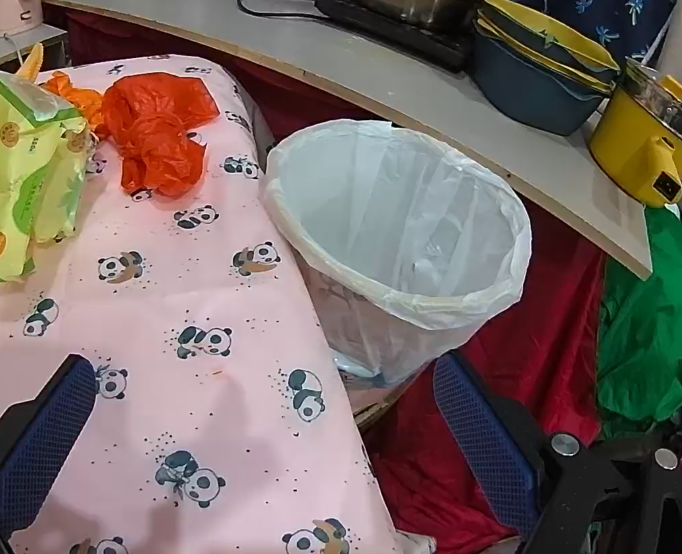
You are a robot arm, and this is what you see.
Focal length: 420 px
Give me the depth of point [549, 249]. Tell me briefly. The depth of point [549, 249] is 54.8 centimeters.
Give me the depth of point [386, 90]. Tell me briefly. The depth of point [386, 90] is 49.5 centimeters.
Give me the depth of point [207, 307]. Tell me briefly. The depth of point [207, 307] is 27.1 centimeters.
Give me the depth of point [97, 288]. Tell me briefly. The depth of point [97, 288] is 26.1 centimeters.
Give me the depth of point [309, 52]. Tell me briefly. The depth of point [309, 52] is 53.3 centimeters.
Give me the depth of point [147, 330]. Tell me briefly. The depth of point [147, 330] is 25.1 centimeters.
